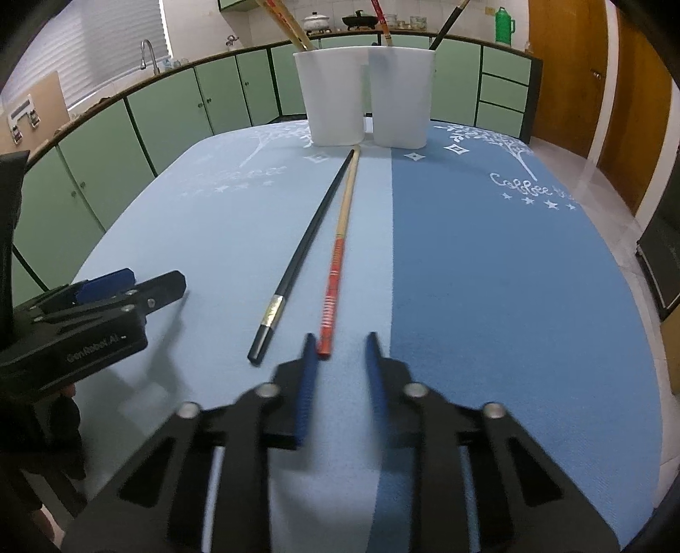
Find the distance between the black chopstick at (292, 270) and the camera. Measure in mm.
158 mm
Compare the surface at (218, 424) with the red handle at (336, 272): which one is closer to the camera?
the surface at (218, 424)
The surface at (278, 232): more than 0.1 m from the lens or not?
yep
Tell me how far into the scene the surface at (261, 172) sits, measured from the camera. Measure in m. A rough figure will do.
0.26 m
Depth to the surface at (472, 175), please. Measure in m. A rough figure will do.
0.22 m
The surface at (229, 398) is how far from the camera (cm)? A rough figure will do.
11 cm
